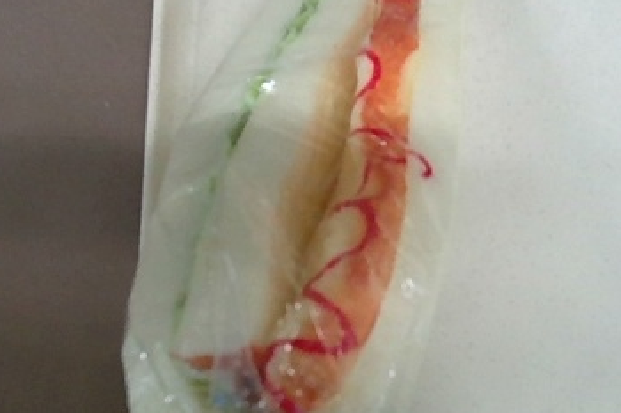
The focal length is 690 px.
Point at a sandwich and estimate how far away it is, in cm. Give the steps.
Location: (300, 231)
Endpoints: (155, 200), (441, 243)
Size in pixels = sqrt((441 - 155)^2 + (243 - 200)^2) = 289 px
Physical size ≈ 5.6 cm
Depth = focal length * physical size / size in pixels = 690 * 5.6 / 289 = 13.4 cm
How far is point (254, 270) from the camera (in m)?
0.12
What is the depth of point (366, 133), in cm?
14.0
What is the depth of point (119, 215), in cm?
23.0
